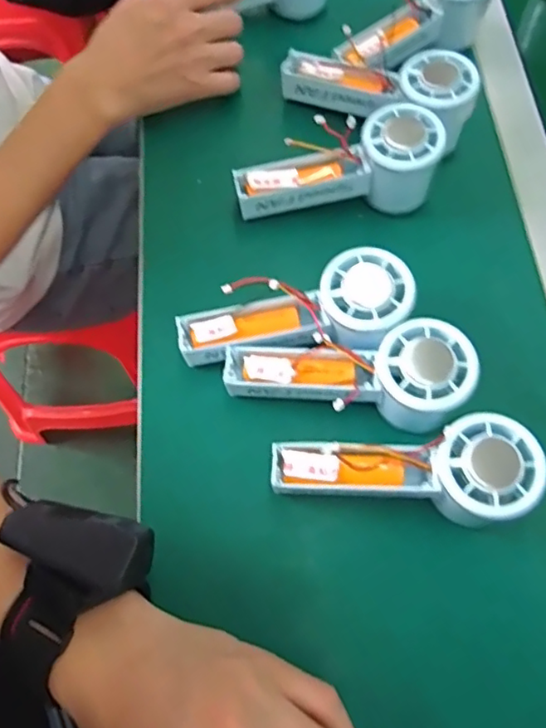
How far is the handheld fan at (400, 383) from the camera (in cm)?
36.7
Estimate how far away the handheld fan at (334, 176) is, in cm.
42.4
